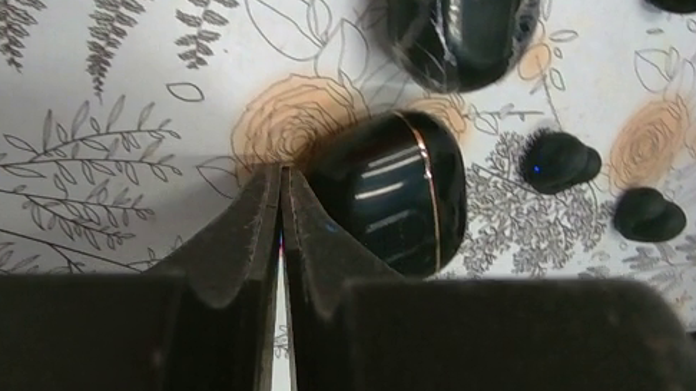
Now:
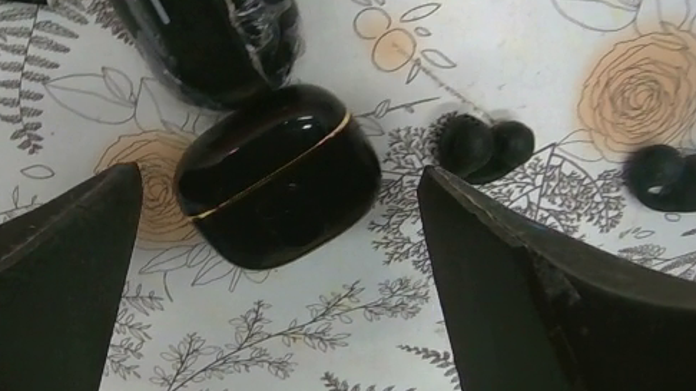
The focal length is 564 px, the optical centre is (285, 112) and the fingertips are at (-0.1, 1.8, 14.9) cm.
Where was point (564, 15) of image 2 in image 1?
[636, 70]
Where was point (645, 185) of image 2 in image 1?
[629, 217]
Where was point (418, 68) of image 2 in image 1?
[542, 82]
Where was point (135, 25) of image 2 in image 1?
out of view
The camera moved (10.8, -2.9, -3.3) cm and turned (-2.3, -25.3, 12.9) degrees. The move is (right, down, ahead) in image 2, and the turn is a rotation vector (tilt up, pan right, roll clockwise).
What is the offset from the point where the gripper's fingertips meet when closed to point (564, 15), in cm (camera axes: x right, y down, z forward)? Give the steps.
Match in image 1: (636, 70)
Lens distortion: small
With the camera's turn undone = (636, 70) rotated by (2.3, 25.3, -12.9) degrees = (1125, -143)
Parallax in x = 1125 - 564 = 561 px
Pixels from centre = 1125 - 285 = 840 px
Depth = (focal length * move right - pixels from centre * move ahead) / parallax = (564 * 10.8 - 840 * (-3.3)) / 561 = (6091.2 - (-2772)) / 561 = 8863.2 / 561 = 15.8 cm
Right of the camera = (x - centre x) * depth / focal length = (564 - 285) * 15.8 / 564 = 7.8 cm
Down from the camera = (y - centre y) * depth / focal length = (15 - 112) * 15.8 / 564 = -2.7 cm
Offset = (right, down, depth) - fingertips = (7.8, -2.7, 15.8) - (-0.1, 1.8, 14.9) = (7.9, -4.5, 0.9) cm
If I closed now, would that point be between the fingertips? no
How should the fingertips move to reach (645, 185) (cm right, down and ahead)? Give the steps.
Match in image 1: (629, 217)
Lens distortion: small
With the camera's turn undone = (629, 217) rotated by (2.3, 25.3, -12.9) degrees = (1163, 84)
Parallax in x = 1163 - 645 = 518 px
Pixels from centre = 1163 - 285 = 878 px
Depth = (focal length * move right - pixels from centre * move ahead) / parallax = (564 * 10.8 - 878 * (-3.3)) / 518 = (6091.2 - (-2897.4)) / 518 = 8988.6 / 518 = 17.4 cm
Right of the camera ≈ 11.3 cm
Down from the camera ≈ 2.3 cm
Offset = (right, down, depth) - fingertips = (11.3, 2.3, 17.4) - (-0.1, 1.8, 14.9) = (11.4, 0.5, 2.5) cm
If I closed now, would that point be between the fingertips? no
